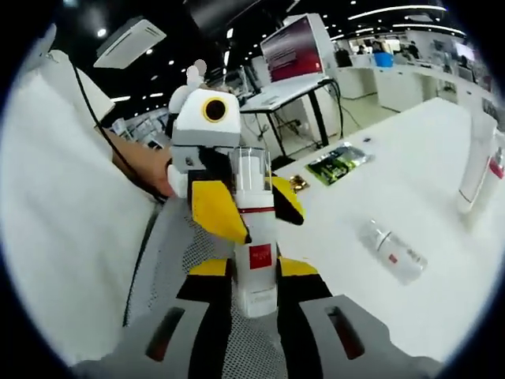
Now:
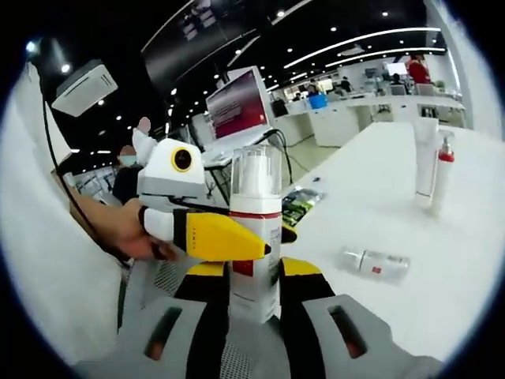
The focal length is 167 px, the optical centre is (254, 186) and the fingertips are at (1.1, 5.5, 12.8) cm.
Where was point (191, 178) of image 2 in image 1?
[225, 128]
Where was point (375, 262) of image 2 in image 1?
[395, 250]
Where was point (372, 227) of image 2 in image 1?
[406, 209]
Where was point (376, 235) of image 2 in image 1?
[406, 221]
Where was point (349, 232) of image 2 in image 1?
[383, 206]
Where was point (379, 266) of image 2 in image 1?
[396, 256]
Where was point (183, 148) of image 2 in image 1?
[216, 99]
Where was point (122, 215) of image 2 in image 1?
[157, 160]
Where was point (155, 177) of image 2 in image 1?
[184, 128]
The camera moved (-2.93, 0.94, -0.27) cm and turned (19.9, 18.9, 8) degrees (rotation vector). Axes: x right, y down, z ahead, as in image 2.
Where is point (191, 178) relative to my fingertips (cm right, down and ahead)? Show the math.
In image 1: (225, 128)
Lens distortion: small
With the camera's turn undone = (225, 128) rotated by (-19.9, -18.9, -8) degrees = (161, 194)
Shift in x = 161 − 191 = -30 px
Pixels from centre = 161 − 254 = -93 px
Depth = (focal length × move right − pixels from centre × move ahead) / shift = (167 × (-2.93) − (-93) × (-0.27)) / (-30) = (-489.31 − 25.11) / (-30) = -514.42 / (-30) = 17.1 cm
Right of the camera ≈ -6.8 cm
Down from the camera ≈ -0.8 cm
From the fingertips = (right, down, depth) − fingertips = (-6.8, -0.8, 17.1) − (1.1, 5.5, 12.8) = (-7.9, -6.3, 4.3) cm
Between the fingers? no
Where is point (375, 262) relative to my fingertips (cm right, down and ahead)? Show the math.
In image 1: (395, 250)
Lens distortion: too large to triangulate
Depth by eye ≈ 17.7 cm
Right of the camera ≈ 17.9 cm
Down from the camera ≈ 11.1 cm
From the fingertips = (right, down, depth) − fingertips = (17.9, 11.1, 17.7) − (1.1, 5.5, 12.8) = (16.8, 5.6, 4.9) cm
Between the fingers? no
